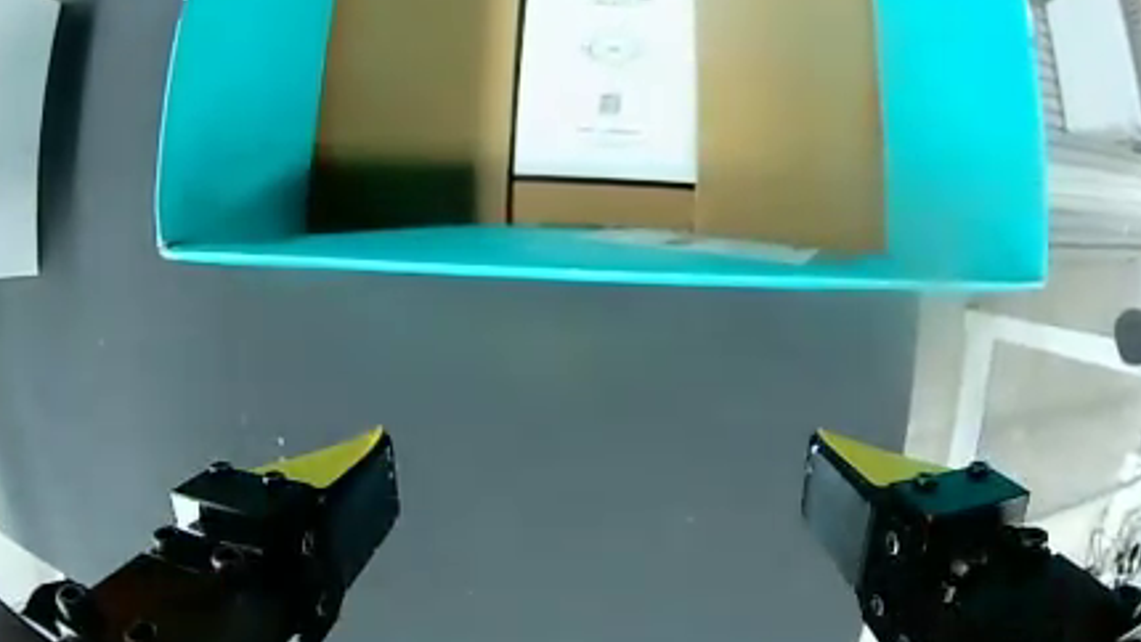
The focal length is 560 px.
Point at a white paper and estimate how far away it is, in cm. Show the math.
Location: (606, 110)
Opposite edges: (521, 58), (693, 67)
Apparent size = sqrt((693 - 521)^2 + (67 - 58)^2) = 172 px
True size: about 11.1 cm
Distance = focal length * true size / apparent size = 560 * 11.1 / 172 = 36.1 cm
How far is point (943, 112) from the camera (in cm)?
27.2
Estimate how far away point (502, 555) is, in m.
0.351
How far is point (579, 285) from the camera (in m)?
0.349
